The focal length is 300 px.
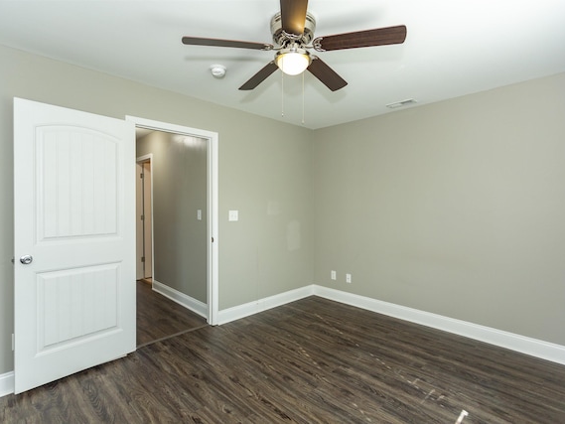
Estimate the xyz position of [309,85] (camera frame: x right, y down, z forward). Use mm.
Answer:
(260, -1209, 2881)

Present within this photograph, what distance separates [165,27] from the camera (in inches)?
78.5

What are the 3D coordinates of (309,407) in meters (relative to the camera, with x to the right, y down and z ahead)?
(0.19, 1.35, 2.07)

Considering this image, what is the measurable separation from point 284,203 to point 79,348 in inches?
106

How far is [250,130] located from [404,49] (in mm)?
2070

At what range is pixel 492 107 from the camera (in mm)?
2914

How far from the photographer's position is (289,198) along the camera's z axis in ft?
14.0

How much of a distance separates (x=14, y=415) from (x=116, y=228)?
140 cm

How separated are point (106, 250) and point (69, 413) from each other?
1175mm

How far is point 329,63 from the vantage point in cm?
240

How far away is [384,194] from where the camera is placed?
12.4 feet

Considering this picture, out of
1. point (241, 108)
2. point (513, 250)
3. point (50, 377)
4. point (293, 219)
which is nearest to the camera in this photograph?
point (50, 377)

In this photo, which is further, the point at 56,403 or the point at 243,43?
the point at 56,403

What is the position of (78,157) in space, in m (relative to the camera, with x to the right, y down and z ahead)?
(-1.64, -0.44, 2.47)

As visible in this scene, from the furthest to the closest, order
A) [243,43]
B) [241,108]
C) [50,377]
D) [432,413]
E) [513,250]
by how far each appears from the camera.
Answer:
1. [241,108]
2. [513,250]
3. [50,377]
4. [432,413]
5. [243,43]

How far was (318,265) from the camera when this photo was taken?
15.0ft

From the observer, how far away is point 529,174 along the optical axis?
2729mm

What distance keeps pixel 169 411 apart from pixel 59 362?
1.06 m

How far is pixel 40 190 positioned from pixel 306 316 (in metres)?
2.93

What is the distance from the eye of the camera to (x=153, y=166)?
4.87 metres

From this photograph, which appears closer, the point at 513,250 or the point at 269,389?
the point at 269,389

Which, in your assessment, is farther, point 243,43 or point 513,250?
point 513,250

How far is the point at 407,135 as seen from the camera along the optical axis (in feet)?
11.6
